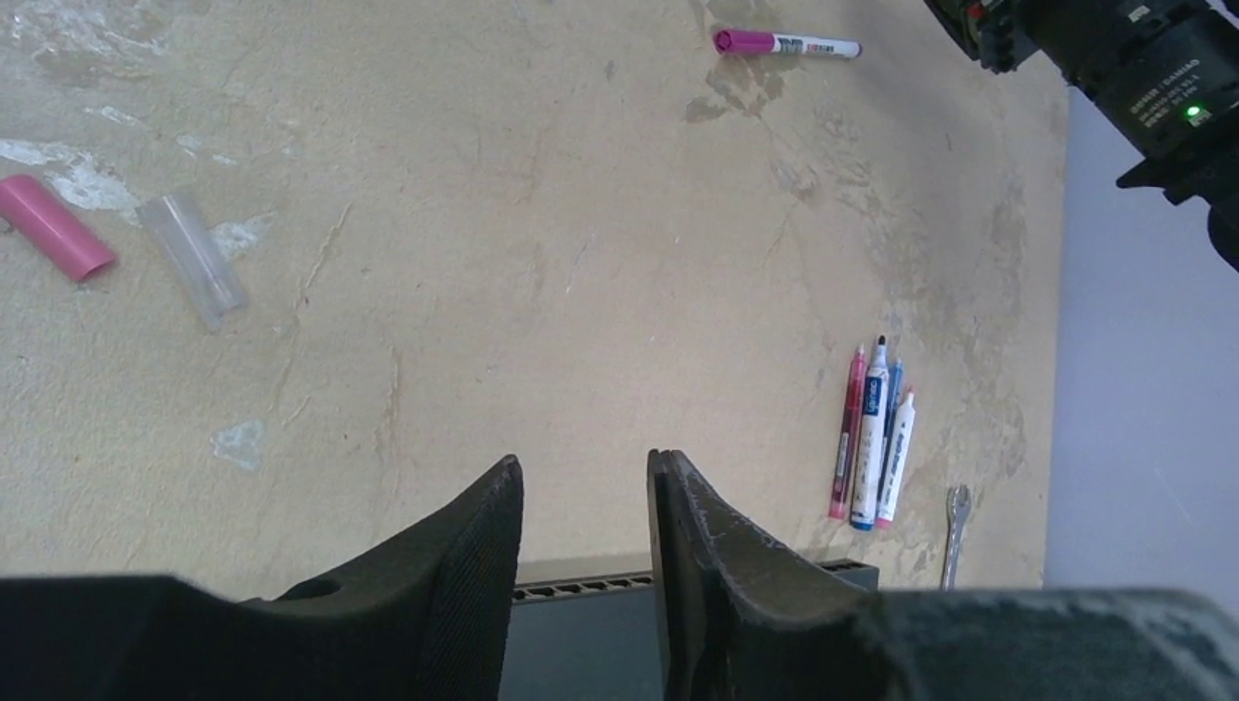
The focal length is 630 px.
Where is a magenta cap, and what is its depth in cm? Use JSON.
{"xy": [734, 40], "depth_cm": 35.1}
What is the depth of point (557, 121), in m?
0.29
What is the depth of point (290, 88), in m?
0.22
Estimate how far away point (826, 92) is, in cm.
42.2
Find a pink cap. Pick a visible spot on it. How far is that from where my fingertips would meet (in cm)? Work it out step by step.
Where the fingertips would meet: at (595, 459), depth ~ 14.8 cm
Pink cap: at (32, 208), depth ~ 17.8 cm
Ahead = object depth - fingertip depth = 17.8 - 14.8 = 3.0 cm
Right of the fingertips ~ -16.3 cm
Down from the fingertips ~ -6.7 cm
Distance = sqrt(ahead**2 + right**2 + down**2) = sqrt(3.0**2 + (-16.3)**2 + (-6.7)**2) = 17.9 cm
